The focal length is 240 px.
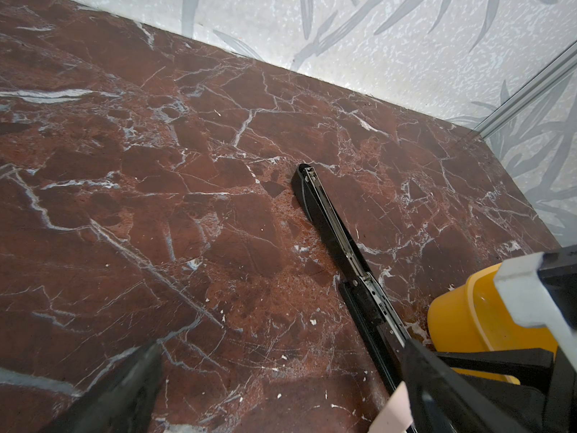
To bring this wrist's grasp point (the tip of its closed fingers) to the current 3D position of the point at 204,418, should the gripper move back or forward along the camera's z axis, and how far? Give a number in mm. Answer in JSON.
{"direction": "forward", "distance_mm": 75}

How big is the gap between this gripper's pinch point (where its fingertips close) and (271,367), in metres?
0.128

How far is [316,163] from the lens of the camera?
354mm

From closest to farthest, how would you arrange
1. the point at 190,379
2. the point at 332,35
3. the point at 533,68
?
the point at 190,379
the point at 332,35
the point at 533,68

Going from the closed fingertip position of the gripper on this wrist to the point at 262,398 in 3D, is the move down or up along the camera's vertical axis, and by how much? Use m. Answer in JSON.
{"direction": "down", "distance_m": 0.082}

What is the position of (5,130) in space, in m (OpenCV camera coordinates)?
(-0.254, -0.072, 0.209)

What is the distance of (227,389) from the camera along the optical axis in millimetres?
183

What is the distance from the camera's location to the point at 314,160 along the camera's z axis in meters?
0.356

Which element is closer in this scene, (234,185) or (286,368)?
(286,368)

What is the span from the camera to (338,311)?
0.829ft

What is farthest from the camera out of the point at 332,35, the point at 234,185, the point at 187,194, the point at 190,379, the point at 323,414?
the point at 332,35

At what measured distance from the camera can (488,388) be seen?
0.161 m

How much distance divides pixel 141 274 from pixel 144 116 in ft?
0.587

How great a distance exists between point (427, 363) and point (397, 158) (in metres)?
0.428

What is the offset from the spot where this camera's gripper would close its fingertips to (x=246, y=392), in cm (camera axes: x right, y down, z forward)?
(-2.9, 7.6, 9.3)

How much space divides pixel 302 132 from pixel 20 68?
1.089 ft

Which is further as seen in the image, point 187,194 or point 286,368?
point 187,194

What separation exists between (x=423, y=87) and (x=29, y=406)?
30.28 inches

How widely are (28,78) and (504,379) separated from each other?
523mm

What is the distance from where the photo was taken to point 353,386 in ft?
0.726

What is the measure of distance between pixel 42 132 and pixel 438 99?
76.6cm

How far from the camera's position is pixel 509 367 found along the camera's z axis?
173 mm

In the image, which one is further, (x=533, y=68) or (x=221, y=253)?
(x=533, y=68)

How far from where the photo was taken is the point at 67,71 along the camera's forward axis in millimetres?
265

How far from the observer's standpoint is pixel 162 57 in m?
0.338

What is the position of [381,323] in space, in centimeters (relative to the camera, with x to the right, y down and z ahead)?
(8.9, 9.6, 23.9)

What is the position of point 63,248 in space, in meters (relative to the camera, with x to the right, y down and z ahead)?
(-0.177, 0.023, 0.185)
